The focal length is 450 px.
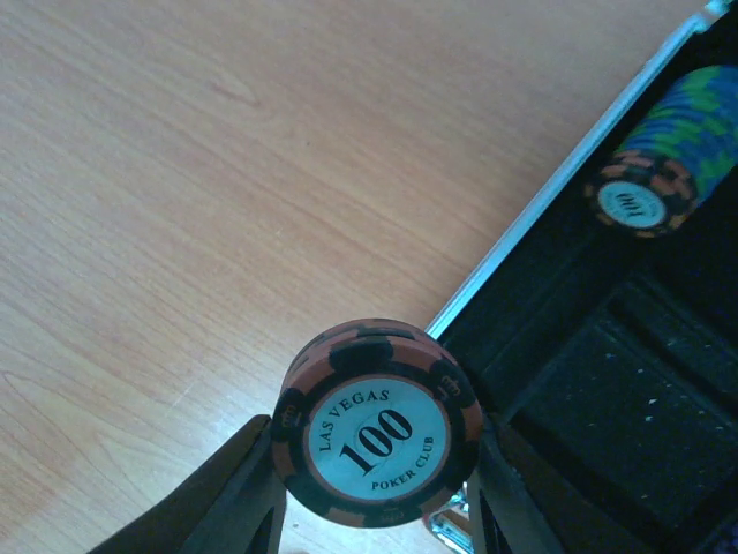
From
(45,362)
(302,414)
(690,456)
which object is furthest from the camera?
(45,362)

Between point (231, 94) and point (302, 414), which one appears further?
point (231, 94)

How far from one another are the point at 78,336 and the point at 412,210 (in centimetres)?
19.5

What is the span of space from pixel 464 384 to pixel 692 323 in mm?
175

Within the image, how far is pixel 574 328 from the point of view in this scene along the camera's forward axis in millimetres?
202

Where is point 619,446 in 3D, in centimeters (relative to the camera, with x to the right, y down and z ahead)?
(11.7, 8.0, 21.0)

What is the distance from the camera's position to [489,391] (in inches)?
8.29

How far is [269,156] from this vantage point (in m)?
0.234

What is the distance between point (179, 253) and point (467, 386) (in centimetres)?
20.1

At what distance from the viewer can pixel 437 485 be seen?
8.7 cm

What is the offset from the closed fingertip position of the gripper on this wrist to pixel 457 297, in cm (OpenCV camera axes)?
(3.6, -2.5, 9.9)

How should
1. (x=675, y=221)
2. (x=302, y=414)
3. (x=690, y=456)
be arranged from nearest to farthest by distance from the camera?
1. (x=302, y=414)
2. (x=675, y=221)
3. (x=690, y=456)

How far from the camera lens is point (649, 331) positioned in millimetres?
206

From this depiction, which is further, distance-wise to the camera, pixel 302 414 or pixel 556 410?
pixel 556 410

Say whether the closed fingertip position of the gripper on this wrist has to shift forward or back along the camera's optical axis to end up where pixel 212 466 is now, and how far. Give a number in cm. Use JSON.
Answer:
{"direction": "back", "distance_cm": 2.9}

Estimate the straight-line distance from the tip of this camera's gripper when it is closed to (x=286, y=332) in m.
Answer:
0.146

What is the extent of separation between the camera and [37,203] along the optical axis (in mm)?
250

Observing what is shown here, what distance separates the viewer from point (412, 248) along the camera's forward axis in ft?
0.741

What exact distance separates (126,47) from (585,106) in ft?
0.790

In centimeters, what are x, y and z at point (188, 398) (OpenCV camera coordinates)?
(-9.7, 6.6, 24.1)

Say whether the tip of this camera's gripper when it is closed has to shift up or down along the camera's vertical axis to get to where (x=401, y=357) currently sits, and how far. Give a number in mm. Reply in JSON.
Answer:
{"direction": "up", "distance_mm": 20}

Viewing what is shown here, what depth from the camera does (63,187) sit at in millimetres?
248

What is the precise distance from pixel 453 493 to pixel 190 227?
0.657 ft

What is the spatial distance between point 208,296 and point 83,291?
0.073 meters

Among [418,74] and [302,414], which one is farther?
[418,74]

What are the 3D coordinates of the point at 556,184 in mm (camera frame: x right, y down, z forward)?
(78, -39, 188)

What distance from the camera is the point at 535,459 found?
7.4 cm
